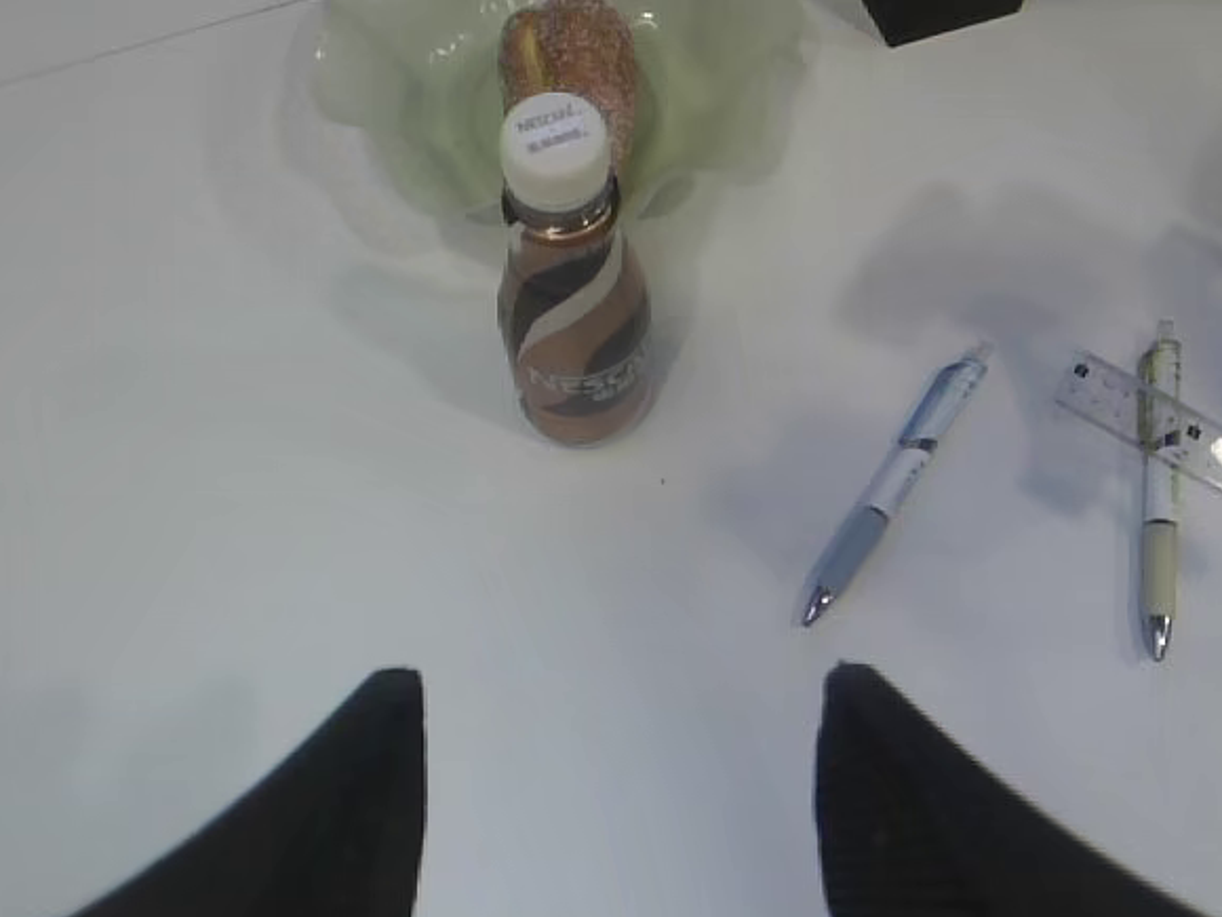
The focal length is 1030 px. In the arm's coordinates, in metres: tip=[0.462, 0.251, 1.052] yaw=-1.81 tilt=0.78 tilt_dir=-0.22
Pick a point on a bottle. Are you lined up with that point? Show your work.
Bottle: pixel (574, 310)
Spot straight below the gripper: (626, 864)
Offset right in the picture ≈ -0.016 m
Offset up in the picture ≈ 0.168 m
Picture right, in the arm's axes = (cos(yaw), sin(yaw)) = (cos(-1.81), sin(-1.81)) = (-0.237, -0.972)
Picture up, in the arm's axes = (-sin(yaw), cos(yaw)) = (0.972, -0.237)
Move = offset right · picture right + offset up · picture up = -0.016 · (-0.237, -0.972) + 0.168 · (0.972, -0.237) = (0.167, -0.024) m
Goal = tip + move = (0.462, 0.251) + (0.167, -0.024) = (0.629, 0.227) m
Length of the move = √(0.167² + (-0.024)²) = 0.169 m
Lined up (within 0.02 m)? 0.169 ≥ 0.02, so no
